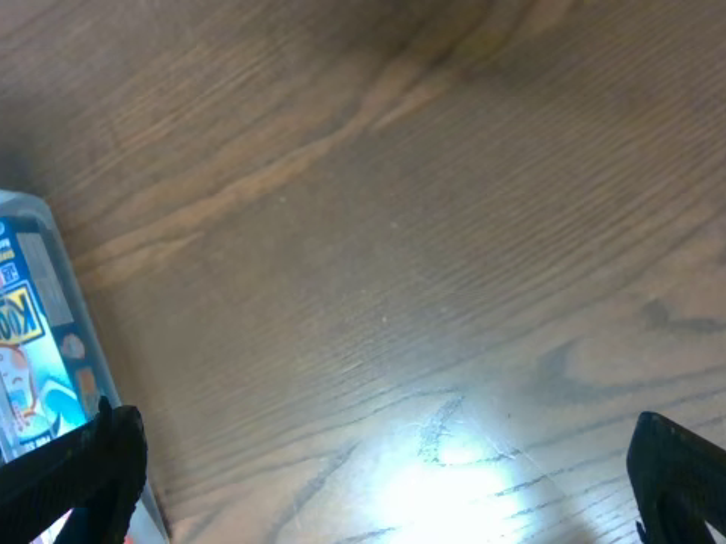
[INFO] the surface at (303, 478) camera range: 13.6 in
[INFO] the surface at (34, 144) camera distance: 15.1 in
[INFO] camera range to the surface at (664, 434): 3.2 in
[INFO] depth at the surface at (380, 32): 12.7 in
